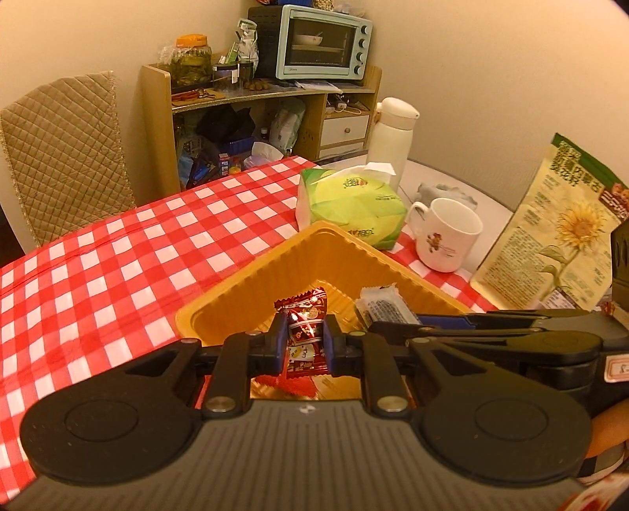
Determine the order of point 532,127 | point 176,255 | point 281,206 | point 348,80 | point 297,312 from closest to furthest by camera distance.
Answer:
point 297,312
point 176,255
point 281,206
point 532,127
point 348,80

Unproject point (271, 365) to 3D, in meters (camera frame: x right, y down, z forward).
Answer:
(-0.012, 0.040, 0.094)

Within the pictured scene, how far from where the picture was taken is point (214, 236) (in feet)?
1.335

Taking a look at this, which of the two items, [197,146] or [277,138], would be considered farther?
[277,138]

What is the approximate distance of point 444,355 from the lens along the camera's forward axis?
0.270 ft

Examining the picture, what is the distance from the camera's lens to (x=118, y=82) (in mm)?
797

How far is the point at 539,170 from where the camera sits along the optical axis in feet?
0.964

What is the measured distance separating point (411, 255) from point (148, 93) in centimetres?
97.1

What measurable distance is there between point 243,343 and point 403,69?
4.166 feet

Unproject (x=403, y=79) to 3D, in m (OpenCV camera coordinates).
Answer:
(0.404, -0.706, 1.035)

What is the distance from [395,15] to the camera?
0.888 meters

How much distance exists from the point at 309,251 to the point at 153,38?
107.1 cm

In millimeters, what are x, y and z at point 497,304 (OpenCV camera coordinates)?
(286, 83, 365)

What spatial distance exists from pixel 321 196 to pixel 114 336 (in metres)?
0.304

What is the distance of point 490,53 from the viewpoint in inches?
27.53

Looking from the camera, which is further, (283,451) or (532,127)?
(532,127)

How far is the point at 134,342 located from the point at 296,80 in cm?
106.9

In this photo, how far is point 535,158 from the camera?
2.481 feet

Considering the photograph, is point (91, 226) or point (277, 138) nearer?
point (91, 226)

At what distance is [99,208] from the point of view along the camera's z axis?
84.5 centimetres

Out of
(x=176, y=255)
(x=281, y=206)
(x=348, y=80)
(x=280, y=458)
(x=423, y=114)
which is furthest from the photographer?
(x=348, y=80)

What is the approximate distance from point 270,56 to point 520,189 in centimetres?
104.3

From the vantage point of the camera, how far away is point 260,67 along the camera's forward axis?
97.3cm
